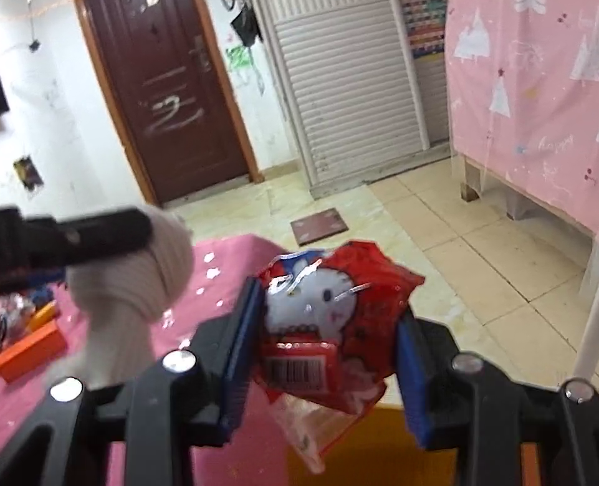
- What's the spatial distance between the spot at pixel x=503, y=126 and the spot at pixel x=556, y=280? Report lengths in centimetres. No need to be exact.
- Straight line: 60 centimetres.
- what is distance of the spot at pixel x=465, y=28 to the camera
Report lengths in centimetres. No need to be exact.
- Looks like 127 centimetres.
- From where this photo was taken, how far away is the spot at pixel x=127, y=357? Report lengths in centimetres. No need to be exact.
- Roughly 13 centimetres.
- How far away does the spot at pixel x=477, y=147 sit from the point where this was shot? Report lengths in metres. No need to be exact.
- Maybe 1.44 metres.
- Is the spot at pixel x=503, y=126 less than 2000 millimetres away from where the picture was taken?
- yes
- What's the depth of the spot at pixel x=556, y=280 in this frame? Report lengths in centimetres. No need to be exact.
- Around 113 centimetres.
